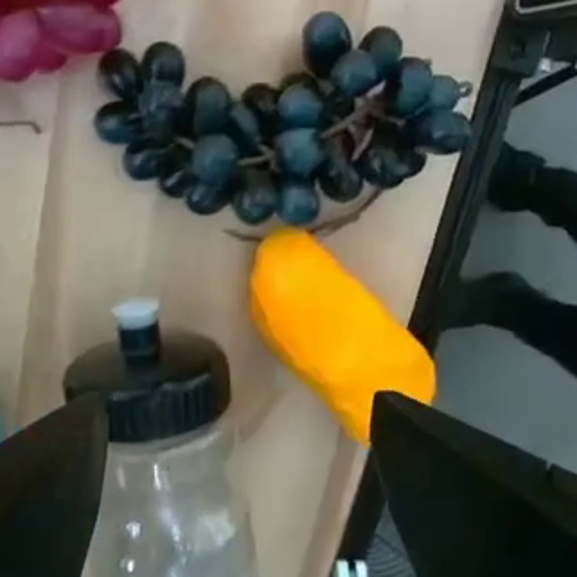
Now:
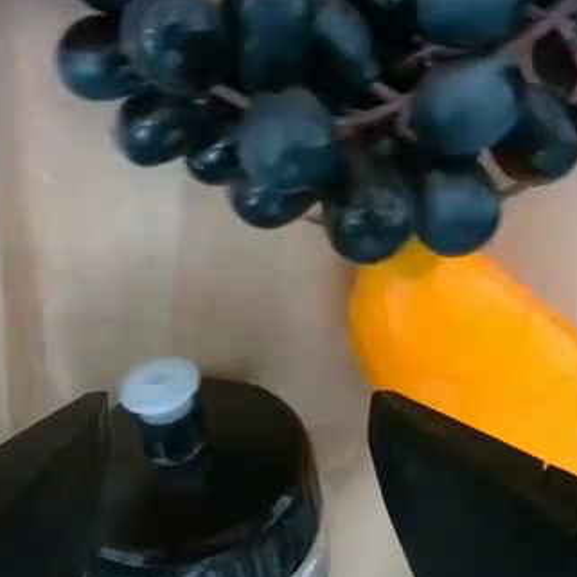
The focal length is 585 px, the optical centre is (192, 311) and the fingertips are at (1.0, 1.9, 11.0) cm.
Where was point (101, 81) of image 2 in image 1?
[120, 131]
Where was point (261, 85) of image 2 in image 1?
[204, 133]
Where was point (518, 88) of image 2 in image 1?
[321, 145]
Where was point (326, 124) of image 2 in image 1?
[234, 152]
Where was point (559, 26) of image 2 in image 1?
[348, 126]
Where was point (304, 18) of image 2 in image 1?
[225, 109]
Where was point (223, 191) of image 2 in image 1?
[179, 201]
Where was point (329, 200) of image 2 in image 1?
[236, 192]
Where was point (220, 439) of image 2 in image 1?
[167, 347]
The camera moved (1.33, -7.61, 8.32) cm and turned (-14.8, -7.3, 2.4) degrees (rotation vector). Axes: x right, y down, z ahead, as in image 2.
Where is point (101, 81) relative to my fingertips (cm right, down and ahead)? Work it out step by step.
Same point in image 1: (120, 131)
Lens distortion: small
With the camera's turn undone = (120, 131) rotated by (14.8, 7.3, -2.4) degrees = (179, -49)
Disparity in y = -49 - 81 = -130 px
Pixels from centre = -49 - 311 = -360 px
Depth = (focal length × move down - pixels from centre × move ahead) / disparity = (585 × (-7.61) - (-360) × 8.32) / (-130) = (-4451.85 - (-2995.2)) / (-130) = -1456.65 / (-130) = 11.2 cm
Right of the camera = (x - centre x) × depth / focal length = (101 - 192) × 11.2 / 585 = -1.7 cm
Down from the camera = (y - centre y) × depth / focal length = (81 - 311) × 11.2 / 585 = -4.4 cm
Offset = (right, down, depth) - fingertips = (-1.7, -4.4, 11.2) - (1.0, 1.9, 11.0) = (-2.7, -6.3, 0.2) cm
Between the fingers? no
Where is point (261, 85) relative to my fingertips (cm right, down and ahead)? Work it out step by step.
Same point in image 1: (204, 133)
Lens distortion: small
With the camera's turn undone = (204, 133) rotated by (14.8, 7.3, -2.4) degrees = (274, -56)
Disparity in y = -56 - 85 = -141 px
Pixels from centre = -56 - 311 = -367 px
Depth = (focal length × move down - pixels from centre × move ahead) / disparity = (585 × (-7.61) - (-367) × 8.32) / (-141) = (-4451.85 - (-3053.44)) / (-141) = -1398.41 / (-141) = 9.9 cm
Right of the camera = (x - centre x) × depth / focal length = (261 - 192) × 9.9 / 585 = 1.2 cm
Down from the camera = (y - centre y) × depth / focal length = (85 - 311) × 9.9 / 585 = -3.8 cm
Offset = (right, down, depth) - fingertips = (1.2, -3.8, 9.9) - (1.0, 1.9, 11.0) = (0.2, -5.7, -1.1) cm
Between the fingers? no
